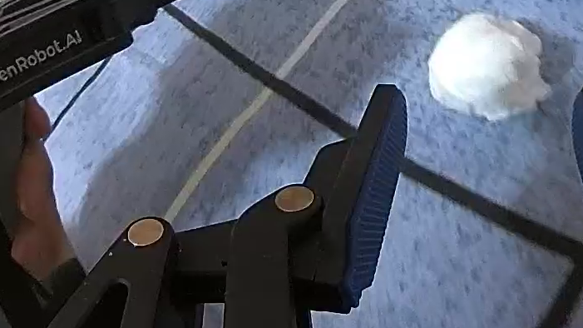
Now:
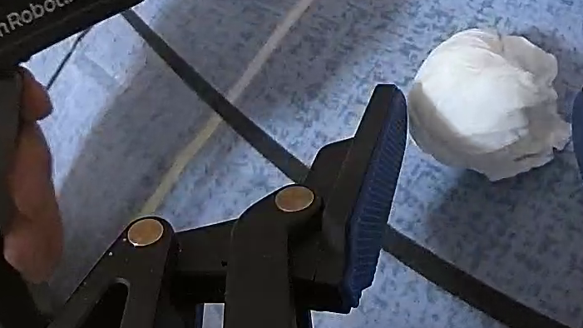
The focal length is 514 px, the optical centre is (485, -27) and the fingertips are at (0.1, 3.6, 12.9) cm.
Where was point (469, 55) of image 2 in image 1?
[474, 25]
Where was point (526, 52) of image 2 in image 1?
[517, 29]
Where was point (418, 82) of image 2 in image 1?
[434, 56]
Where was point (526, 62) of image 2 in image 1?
[517, 34]
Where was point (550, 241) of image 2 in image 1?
[534, 165]
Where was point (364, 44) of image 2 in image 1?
[392, 31]
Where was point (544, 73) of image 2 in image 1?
[531, 46]
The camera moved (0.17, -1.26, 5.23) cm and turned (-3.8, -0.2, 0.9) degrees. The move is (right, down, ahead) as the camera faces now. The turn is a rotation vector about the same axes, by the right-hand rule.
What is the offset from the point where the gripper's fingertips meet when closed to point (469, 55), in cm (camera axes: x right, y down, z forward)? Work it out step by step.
Same point in image 1: (474, 25)
Lens distortion: small
Without the rotation = (474, 25) rotated by (3.8, 0.2, -0.9) degrees = (476, -9)
Shift in y = -9 - 55 = -64 px
Pixels from centre = -9 - (-27) = 18 px
Depth = (focal length × move down - pixels from centre × move ahead) / shift = (514 × (-1.26) - 18 × 5.23) / (-64) = (-647.64 - 94.14) / (-64) = -741.78 / (-64) = 11.6 cm
Right of the camera = (x - centre x) × depth / focal length = (469 - 485) × 11.6 / 514 = -0.4 cm
Down from the camera = (y - centre y) × depth / focal length = (55 - (-27)) × 11.6 / 514 = 1.9 cm
Offset = (right, down, depth) - fingertips = (-0.4, 1.9, 11.6) - (0.1, 3.6, 12.9) = (-0.5, -1.7, -1.3) cm
If I closed now, would that point be between the fingertips? no
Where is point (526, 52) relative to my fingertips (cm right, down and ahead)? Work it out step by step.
Same point in image 1: (517, 29)
Lens distortion: small
Without the rotation = (517, 29) rotated by (3.8, 0.2, -0.9) degrees = (519, -6)
Shift in y = -6 - 52 = -58 px
Pixels from centre = -6 - (-27) = 21 px
Depth = (focal length × move down - pixels from centre × move ahead) / shift = (514 × (-1.26) - 21 × 5.23) / (-58) = (-647.64 - 109.83) / (-58) = -757.47 / (-58) = 13.1 cm
Right of the camera = (x - centre x) × depth / focal length = (526 - 485) × 13.1 / 514 = 1.0 cm
Down from the camera = (y - centre y) × depth / focal length = (52 - (-27)) × 13.1 / 514 = 2.0 cm
Offset = (right, down, depth) - fingertips = (1.0, 2.0, 13.1) - (0.1, 3.6, 12.9) = (0.9, -1.6, 0.2) cm
If I closed now, would that point be between the fingertips? maybe
